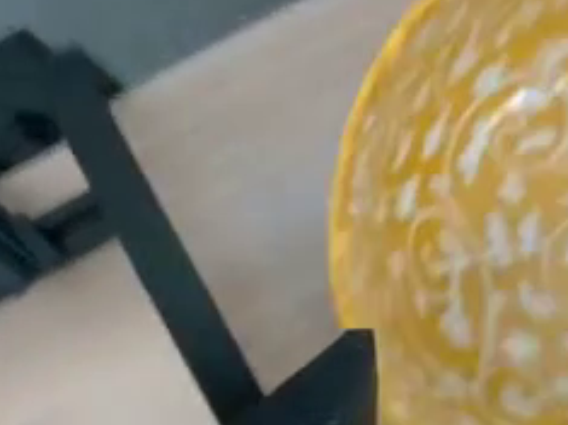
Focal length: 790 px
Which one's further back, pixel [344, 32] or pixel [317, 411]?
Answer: Pixel [344, 32]
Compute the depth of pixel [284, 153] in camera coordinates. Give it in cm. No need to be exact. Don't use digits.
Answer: Thirty-six centimetres
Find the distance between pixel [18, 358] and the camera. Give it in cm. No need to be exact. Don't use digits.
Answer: Thirty-seven centimetres
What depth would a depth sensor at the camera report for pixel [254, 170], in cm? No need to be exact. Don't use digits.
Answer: Thirty-six centimetres
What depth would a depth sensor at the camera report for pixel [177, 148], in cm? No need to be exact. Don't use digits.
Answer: Thirty-seven centimetres
